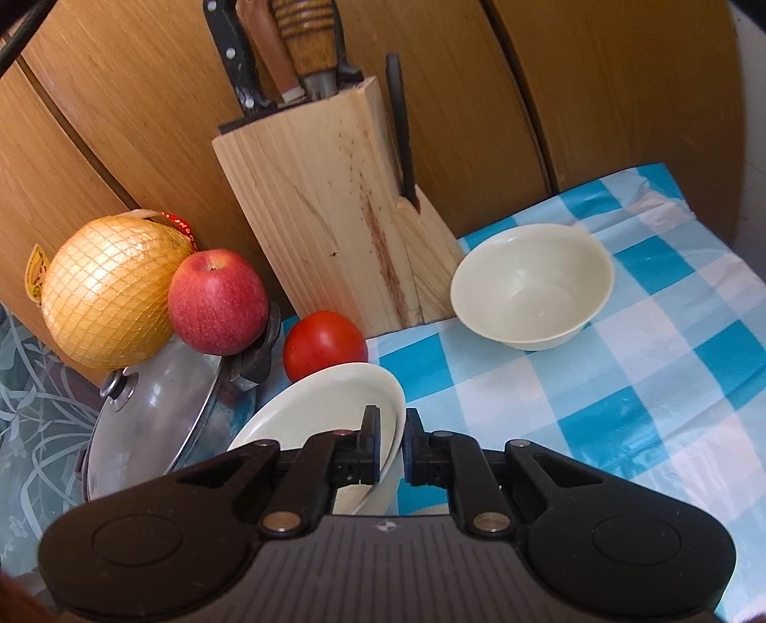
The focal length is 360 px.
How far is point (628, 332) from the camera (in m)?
0.210
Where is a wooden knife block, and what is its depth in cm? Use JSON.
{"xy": [312, 174], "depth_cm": 21.4}
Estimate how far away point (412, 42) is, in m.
0.221
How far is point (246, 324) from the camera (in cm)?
25.0
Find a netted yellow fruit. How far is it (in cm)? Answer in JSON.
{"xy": [107, 282], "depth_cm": 21.7}
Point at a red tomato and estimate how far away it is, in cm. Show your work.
Location: (323, 340)
Edges: (283, 353), (360, 331)
Apparent size = √((360 − 283)² + (353 − 331)²) = 80 px
Real size ≈ 6.5 cm
Depth = focal length × real size / apparent size = 360 × 6.5 / 80 = 29.2 cm
